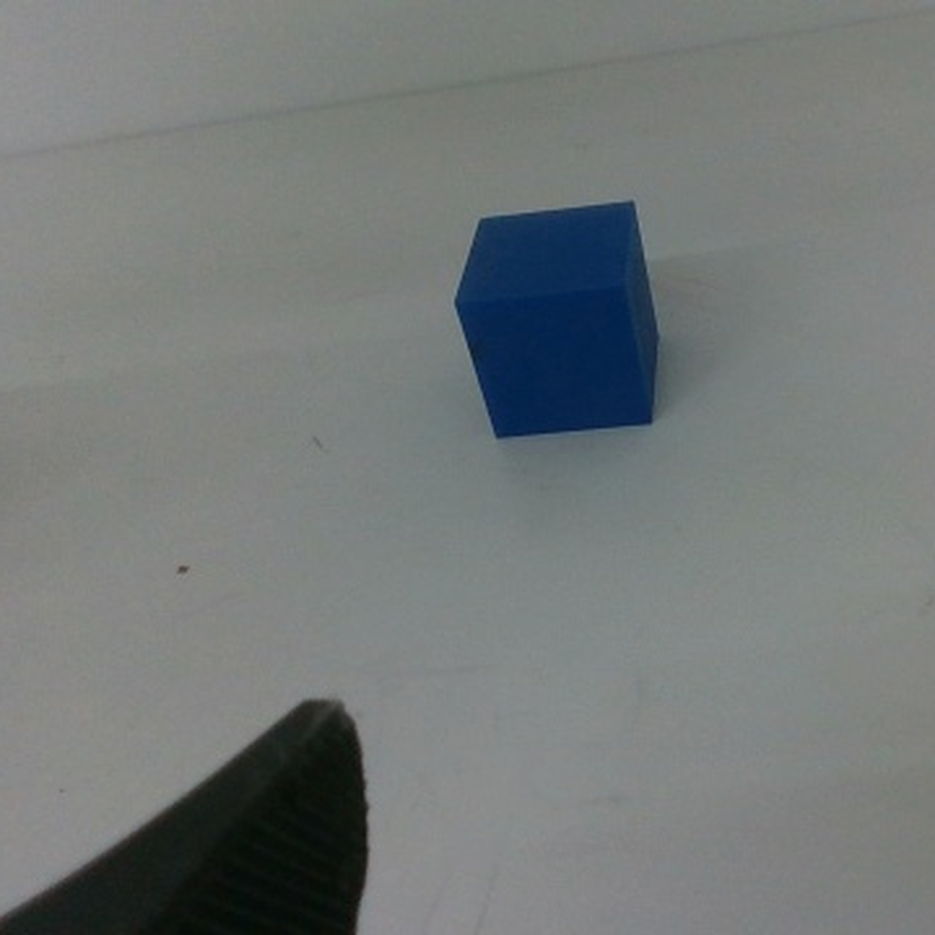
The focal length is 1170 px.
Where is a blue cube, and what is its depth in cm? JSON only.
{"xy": [554, 289], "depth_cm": 33.3}
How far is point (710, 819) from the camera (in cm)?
24.9
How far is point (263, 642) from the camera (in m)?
0.315
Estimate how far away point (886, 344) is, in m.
0.372
